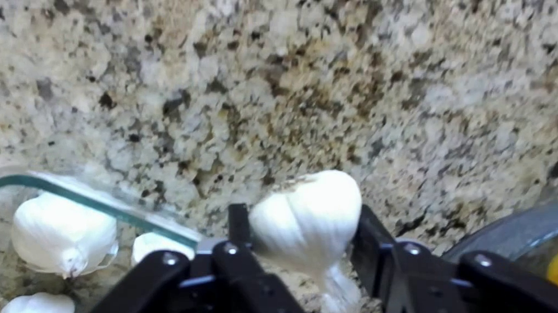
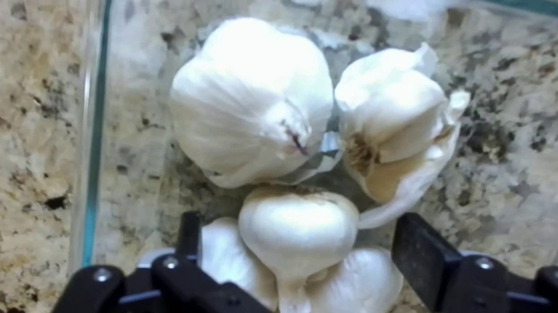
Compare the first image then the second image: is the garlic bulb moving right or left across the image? right
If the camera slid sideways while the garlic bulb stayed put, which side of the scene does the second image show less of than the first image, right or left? right
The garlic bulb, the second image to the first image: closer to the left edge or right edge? left edge
